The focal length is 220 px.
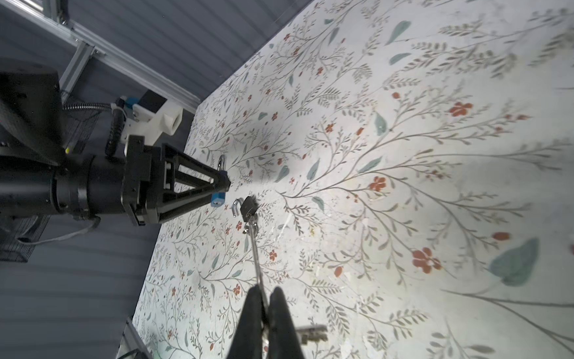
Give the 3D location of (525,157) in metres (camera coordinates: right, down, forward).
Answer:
(0.165, -0.015, 0.171)

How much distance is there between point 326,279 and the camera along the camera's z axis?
0.798ft

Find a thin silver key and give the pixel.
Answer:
(257,254)

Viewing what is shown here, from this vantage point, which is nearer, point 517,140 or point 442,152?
point 517,140

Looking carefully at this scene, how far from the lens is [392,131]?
0.245 m

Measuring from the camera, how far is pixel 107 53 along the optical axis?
0.666 m

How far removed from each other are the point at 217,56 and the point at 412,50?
590 mm

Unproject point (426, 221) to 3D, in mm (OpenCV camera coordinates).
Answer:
(116, 33, 199)

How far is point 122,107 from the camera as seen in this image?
240mm

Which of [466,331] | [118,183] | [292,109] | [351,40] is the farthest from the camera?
[292,109]

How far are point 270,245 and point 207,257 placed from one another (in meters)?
0.185

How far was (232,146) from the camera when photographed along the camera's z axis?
1.664ft

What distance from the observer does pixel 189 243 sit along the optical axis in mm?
504

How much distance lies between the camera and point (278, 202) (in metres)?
0.336

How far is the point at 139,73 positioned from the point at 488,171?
36.93 inches

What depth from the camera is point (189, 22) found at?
0.572 m

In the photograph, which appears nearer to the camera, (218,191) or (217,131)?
(218,191)

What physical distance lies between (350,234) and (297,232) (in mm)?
75
